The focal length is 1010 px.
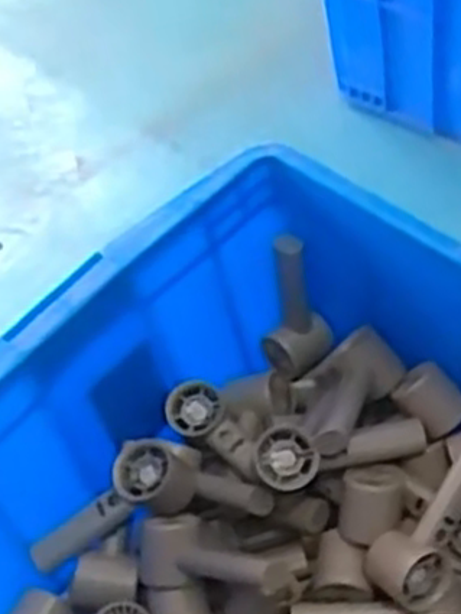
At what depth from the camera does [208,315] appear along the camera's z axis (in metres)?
0.947

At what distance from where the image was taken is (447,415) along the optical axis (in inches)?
35.04

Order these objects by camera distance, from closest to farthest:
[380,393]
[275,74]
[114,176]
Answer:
[380,393], [114,176], [275,74]

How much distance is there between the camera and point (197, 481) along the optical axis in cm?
90.7

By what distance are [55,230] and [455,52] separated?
542 mm

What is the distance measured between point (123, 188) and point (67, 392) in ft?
1.704

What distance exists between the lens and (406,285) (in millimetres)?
919

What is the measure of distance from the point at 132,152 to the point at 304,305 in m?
0.459

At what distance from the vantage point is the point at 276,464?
870mm

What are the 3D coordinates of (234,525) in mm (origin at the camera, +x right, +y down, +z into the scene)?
(4, 208, 953)

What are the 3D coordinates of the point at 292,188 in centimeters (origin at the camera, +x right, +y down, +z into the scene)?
(5.6, -10.4, 89.8)

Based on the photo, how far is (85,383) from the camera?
87.2 centimetres

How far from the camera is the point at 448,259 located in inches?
31.94

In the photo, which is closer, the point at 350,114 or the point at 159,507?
the point at 159,507

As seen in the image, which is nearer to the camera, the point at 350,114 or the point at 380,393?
the point at 380,393

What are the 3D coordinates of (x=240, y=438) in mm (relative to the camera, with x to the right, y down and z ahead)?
(10, 124, 944)

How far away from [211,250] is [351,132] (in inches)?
20.88

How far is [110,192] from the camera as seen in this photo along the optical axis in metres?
1.336

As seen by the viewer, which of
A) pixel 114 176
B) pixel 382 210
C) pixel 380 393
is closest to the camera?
pixel 382 210

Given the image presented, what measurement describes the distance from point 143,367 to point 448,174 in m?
0.534

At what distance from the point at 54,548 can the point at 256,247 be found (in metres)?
0.327

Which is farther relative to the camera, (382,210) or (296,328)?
(296,328)

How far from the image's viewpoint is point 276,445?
87.1cm
